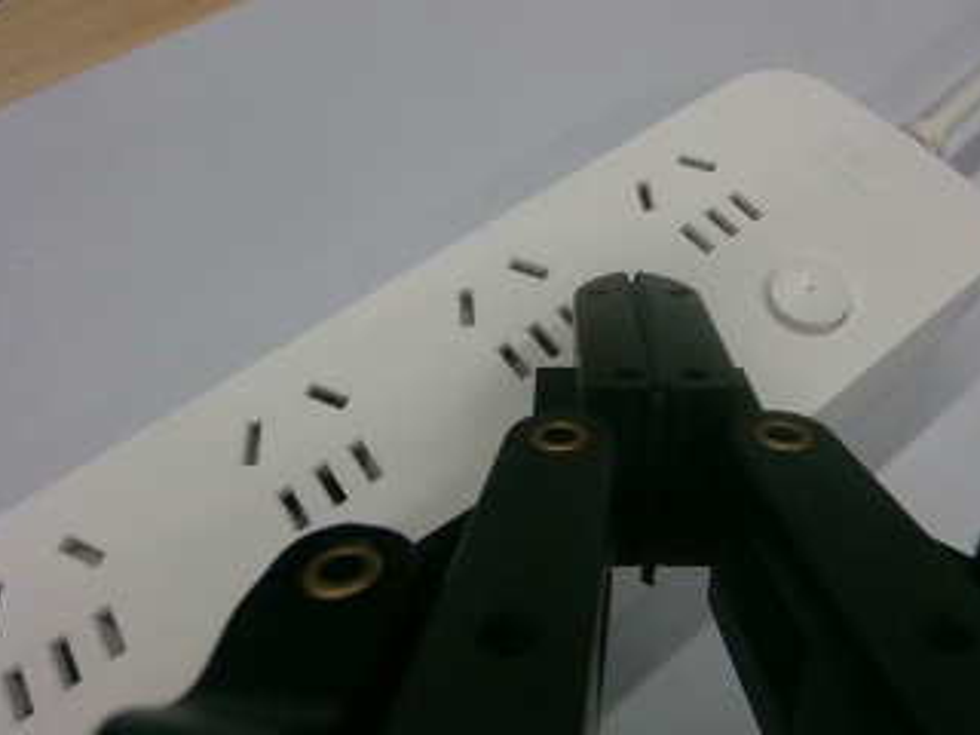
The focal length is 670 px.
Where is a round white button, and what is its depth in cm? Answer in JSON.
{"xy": [806, 292], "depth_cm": 11.9}
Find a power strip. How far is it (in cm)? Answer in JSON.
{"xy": [773, 200], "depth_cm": 13.2}
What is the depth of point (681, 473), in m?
0.086
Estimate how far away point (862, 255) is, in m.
0.125
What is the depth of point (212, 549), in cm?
10.0
